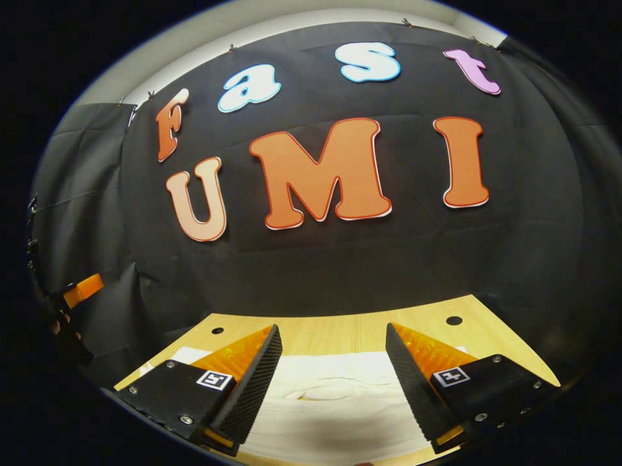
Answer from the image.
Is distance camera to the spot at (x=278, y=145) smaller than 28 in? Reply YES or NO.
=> YES
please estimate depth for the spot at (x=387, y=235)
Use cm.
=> Roughly 55.9 cm
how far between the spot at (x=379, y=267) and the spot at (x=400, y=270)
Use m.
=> Roughly 0.069 m
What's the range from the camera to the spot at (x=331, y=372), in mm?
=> Roughly 379 mm
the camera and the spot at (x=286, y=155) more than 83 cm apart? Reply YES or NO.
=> NO
